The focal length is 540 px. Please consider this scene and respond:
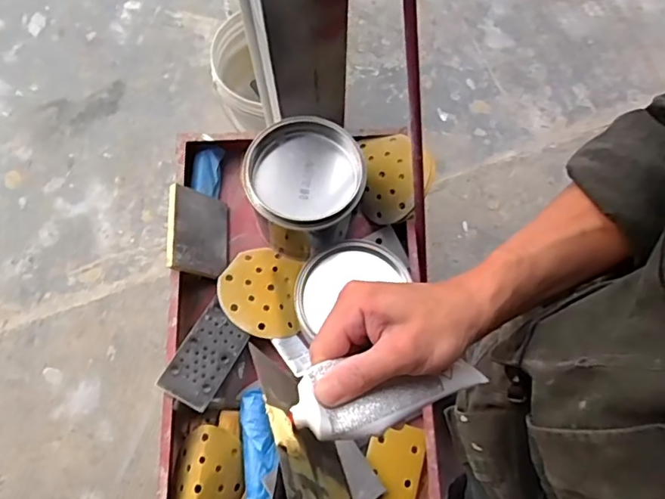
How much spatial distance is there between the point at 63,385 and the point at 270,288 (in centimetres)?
90.9

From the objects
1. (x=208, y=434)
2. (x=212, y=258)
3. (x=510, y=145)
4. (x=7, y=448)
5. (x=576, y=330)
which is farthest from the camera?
(x=510, y=145)

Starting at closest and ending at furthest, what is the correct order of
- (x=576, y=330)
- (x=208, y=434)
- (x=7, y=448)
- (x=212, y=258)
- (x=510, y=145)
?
(x=576, y=330) < (x=208, y=434) < (x=212, y=258) < (x=7, y=448) < (x=510, y=145)

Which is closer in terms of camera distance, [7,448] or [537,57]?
[7,448]

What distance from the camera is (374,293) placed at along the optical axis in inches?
12.96

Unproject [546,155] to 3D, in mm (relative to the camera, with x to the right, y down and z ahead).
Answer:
(615, -270, 1553)

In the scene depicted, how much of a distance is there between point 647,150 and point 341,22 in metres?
0.377

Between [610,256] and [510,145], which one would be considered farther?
[510,145]

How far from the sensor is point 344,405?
0.317 metres

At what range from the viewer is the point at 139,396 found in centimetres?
136.1

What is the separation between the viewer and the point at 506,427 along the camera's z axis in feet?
1.564

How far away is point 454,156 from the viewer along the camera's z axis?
5.137ft

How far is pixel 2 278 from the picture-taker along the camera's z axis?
1.458 m

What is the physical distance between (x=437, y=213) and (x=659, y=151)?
3.743ft

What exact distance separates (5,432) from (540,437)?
1.407m

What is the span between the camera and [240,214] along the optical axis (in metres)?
0.819

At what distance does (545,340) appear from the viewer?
0.353 meters

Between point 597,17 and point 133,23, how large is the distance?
4.682ft

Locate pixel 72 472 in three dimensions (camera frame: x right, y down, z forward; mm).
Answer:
(-636, 544, 1322)

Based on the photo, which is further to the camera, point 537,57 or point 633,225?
point 537,57

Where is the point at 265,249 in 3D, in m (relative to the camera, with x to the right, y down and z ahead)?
(-0.097, 0.001, 0.782)

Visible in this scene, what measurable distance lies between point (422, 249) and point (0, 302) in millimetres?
1242

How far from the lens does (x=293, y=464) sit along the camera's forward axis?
29.8 centimetres
